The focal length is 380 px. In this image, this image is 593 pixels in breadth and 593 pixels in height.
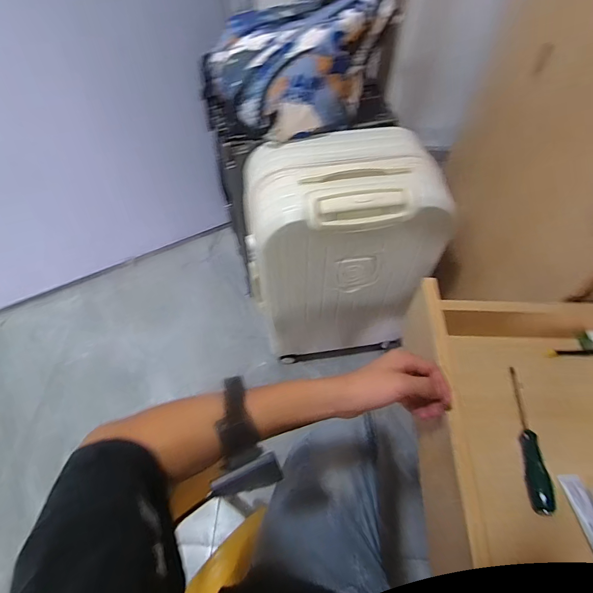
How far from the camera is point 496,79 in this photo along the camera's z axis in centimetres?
78.4

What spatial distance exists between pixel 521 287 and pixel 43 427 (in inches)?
52.13

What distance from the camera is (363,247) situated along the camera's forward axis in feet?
2.60

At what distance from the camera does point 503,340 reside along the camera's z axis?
597mm

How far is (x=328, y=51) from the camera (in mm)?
681

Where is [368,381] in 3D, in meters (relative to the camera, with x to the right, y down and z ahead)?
(0.074, 0.089, 0.396)

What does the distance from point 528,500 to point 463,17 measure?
3.270 feet

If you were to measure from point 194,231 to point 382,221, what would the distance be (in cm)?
93.3

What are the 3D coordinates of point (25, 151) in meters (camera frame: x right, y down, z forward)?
(-0.804, -0.430, 1.130)

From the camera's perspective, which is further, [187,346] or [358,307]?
[187,346]

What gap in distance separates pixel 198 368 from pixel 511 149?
1.04m

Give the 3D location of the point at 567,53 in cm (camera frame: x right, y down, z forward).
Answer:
(43.2, -38.8, 60.7)

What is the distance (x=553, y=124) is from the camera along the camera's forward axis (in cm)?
67.2

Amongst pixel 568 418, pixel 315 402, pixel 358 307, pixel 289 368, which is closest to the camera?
pixel 315 402

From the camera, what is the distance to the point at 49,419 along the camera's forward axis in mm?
1140

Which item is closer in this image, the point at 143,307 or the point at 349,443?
the point at 349,443

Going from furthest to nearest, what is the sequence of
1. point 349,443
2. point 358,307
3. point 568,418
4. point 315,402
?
point 358,307 > point 349,443 > point 568,418 > point 315,402

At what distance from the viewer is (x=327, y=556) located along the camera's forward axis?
1.689 ft

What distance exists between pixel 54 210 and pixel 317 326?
0.97 metres

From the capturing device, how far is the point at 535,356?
0.58 m

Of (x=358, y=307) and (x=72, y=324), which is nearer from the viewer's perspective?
(x=358, y=307)

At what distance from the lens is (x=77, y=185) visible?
126.6cm

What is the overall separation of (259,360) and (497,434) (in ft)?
2.70
